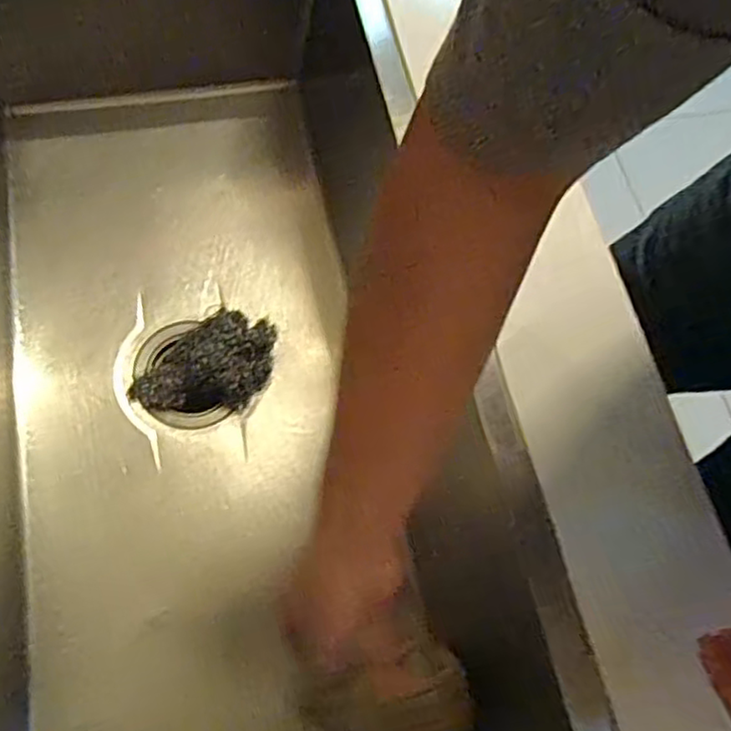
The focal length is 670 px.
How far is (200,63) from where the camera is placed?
0.703 metres

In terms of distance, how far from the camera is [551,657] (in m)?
0.427

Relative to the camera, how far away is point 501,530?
445mm

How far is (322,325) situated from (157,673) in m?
0.348

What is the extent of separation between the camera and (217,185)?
707 mm

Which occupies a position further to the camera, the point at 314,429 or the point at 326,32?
the point at 326,32

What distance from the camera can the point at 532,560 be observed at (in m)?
0.443

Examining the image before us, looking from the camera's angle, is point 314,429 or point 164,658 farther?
point 314,429

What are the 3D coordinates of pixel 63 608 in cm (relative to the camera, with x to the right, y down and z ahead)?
(-25.5, 20.6, 51.4)

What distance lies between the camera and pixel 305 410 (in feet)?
2.060

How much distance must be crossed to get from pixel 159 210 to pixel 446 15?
51.8cm

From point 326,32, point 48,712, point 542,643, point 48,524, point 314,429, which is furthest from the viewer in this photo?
point 326,32

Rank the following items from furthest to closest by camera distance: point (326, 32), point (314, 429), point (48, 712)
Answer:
point (326, 32)
point (314, 429)
point (48, 712)

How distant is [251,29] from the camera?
2.264 feet

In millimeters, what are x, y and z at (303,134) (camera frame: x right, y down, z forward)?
(-76, -254, 745)

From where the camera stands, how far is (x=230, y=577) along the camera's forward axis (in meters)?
0.563

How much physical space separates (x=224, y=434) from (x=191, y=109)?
374 mm

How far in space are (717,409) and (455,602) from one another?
370 millimetres

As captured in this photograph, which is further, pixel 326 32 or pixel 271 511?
pixel 326 32

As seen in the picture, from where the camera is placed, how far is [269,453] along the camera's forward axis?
0.610 metres

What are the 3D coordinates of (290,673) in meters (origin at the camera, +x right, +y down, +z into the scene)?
(-0.065, 0.250, 0.532)

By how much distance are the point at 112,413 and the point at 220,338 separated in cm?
12.3

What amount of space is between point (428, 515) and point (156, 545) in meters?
0.255
